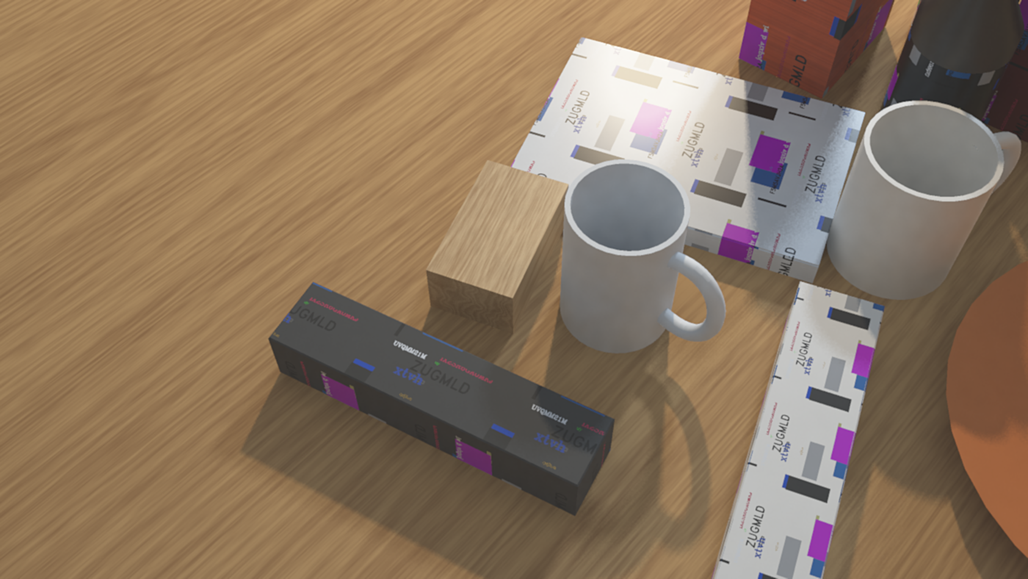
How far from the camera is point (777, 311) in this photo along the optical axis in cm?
64.5

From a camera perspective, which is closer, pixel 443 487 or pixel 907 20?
pixel 443 487

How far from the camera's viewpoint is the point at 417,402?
0.57 m

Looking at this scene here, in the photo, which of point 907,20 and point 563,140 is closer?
point 563,140

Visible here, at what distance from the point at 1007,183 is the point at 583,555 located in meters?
0.38

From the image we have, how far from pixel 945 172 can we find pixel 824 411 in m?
0.19

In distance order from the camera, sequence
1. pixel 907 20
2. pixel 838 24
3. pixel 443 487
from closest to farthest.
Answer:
pixel 443 487 → pixel 838 24 → pixel 907 20

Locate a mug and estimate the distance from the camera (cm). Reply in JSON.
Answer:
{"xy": [624, 282], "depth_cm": 57.1}

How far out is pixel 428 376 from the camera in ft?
1.89

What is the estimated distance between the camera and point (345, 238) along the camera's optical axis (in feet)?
2.23

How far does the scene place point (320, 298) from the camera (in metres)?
0.61

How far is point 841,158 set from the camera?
693mm

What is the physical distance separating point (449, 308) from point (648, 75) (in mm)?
227

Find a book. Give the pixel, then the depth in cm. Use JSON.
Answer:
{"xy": [711, 142], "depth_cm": 70.2}

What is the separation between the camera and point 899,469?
584mm

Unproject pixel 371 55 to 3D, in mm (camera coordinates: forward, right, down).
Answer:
(778, -103, -169)

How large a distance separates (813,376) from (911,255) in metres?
0.10

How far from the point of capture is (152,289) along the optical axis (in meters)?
0.66

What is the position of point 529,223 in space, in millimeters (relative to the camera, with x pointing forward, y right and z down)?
(639, 9, -40)
